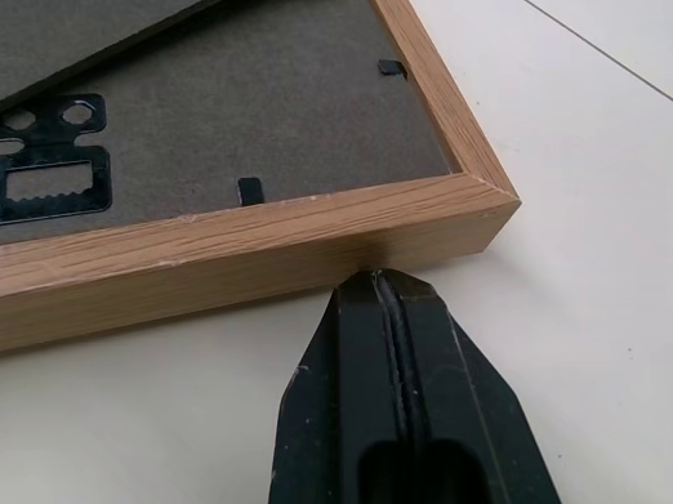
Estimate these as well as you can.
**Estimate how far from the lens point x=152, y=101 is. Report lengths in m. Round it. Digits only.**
0.10

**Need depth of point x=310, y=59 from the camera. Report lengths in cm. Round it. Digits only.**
12

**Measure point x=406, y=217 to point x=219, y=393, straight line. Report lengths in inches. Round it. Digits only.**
2

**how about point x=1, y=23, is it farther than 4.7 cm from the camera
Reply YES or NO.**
YES

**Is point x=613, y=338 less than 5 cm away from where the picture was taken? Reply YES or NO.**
NO

